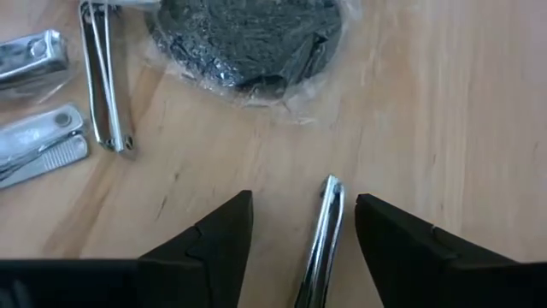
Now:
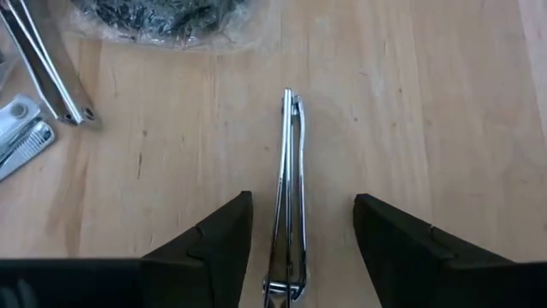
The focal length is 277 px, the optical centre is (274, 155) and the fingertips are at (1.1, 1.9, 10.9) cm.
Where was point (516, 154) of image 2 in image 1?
out of view
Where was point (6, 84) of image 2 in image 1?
[61, 90]
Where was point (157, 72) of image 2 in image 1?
[210, 120]
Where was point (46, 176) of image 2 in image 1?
[63, 192]
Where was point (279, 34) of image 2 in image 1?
[334, 117]
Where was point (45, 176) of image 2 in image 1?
[62, 192]
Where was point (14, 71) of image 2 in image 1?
[74, 80]
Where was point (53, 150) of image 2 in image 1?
[79, 166]
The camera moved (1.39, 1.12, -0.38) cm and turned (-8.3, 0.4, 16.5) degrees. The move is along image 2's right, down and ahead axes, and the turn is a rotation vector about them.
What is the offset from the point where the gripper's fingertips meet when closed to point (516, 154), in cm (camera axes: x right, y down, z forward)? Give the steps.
In image 1: out of view, so can't triangulate
Depth ≈ 10.2 cm
Right of the camera ≈ 9.1 cm
Down from the camera ≈ 0.0 cm
From the fingertips = (right, down, depth) - fingertips = (9.1, 0.0, 10.2) - (1.1, 1.9, 10.9) = (8.0, -1.9, -0.7) cm
Would closing now pinch that exact spot? no
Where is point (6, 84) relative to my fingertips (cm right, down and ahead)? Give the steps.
In image 1: (61, 90)
Lens distortion: small
Without the rotation = (61, 90) rotated by (8.3, -0.4, -16.5) degrees = (36, 113)
Disparity in x = 36 - 6 = 30 px
Pixels from centre = 36 - 274 = -238 px
Depth = (focal length · move right - pixels from centre · move ahead) / disparity = (277 · 1.39 - (-238) · (-0.38)) / 30 = (385.03 - 90.44) / 30 = 294.59 / 30 = 9.8 cm
Right of the camera = (x - centre x) · depth / focal length = (6 - 274) · 9.8 / 277 = -9.5 cm
Down from the camera = (y - centre y) · depth / focal length = (84 - 155) · 9.8 / 277 = -2.5 cm
From the fingertips = (right, down, depth) - fingertips = (-9.5, -2.5, 9.8) - (1.1, 1.9, 10.9) = (-10.6, -4.4, -1.1) cm
Would closing now pinch that exact spot? no
